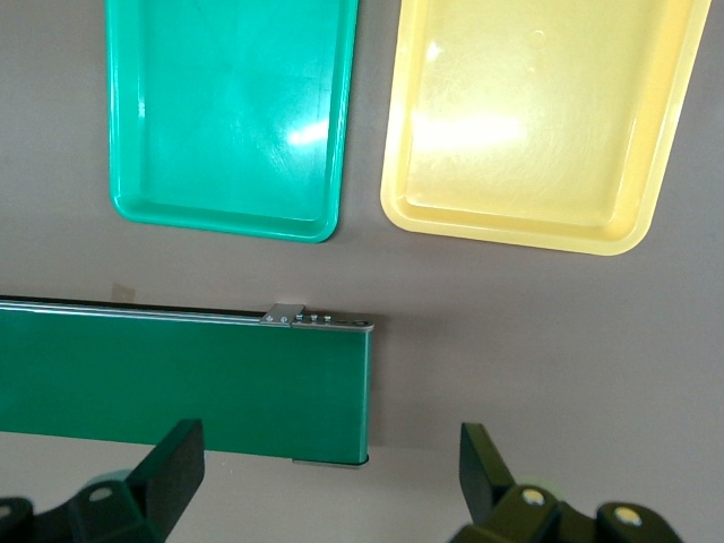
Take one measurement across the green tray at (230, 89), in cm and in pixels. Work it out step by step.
Real size ≈ 25.0 cm
Opposite edges: (110, 121), (345, 121)
Size in the image = 345 - 110 = 235 px
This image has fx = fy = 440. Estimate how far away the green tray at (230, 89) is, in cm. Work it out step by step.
Distance = focal length × real size / size in the image = 440 × 25.0 / 235 = 46.8 cm
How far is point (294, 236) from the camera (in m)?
0.465
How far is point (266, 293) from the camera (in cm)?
50.7
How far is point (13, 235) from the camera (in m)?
0.525
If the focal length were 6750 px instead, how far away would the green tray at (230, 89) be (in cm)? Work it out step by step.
Distance = focal length × real size / size in the image = 6750 × 25.0 / 235 = 718.1 cm
